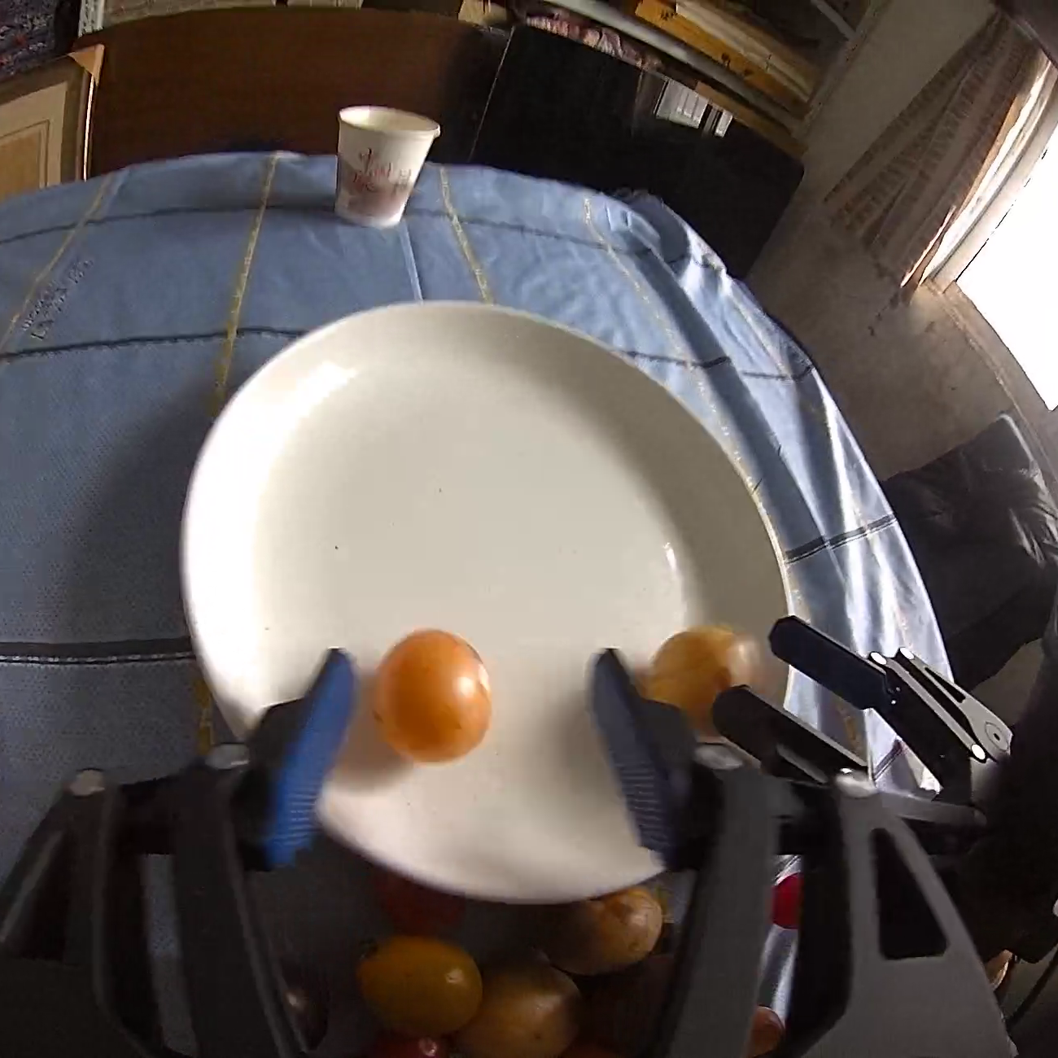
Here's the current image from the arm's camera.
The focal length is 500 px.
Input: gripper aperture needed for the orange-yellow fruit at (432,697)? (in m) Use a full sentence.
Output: The real width of the orange-yellow fruit at (432,697) is roughly 0.034 meters.
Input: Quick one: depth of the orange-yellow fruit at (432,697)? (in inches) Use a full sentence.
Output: The camera is separated from the orange-yellow fruit at (432,697) by 5.1 inches.
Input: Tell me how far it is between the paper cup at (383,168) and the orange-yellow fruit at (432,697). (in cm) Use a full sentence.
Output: Measured in 3D, the distance from the paper cup at (383,168) to the orange-yellow fruit at (432,697) is 33.1 centimeters.
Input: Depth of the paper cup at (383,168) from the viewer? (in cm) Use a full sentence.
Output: The paper cup at (383,168) has a depth from the camera of 27.1 centimeters.
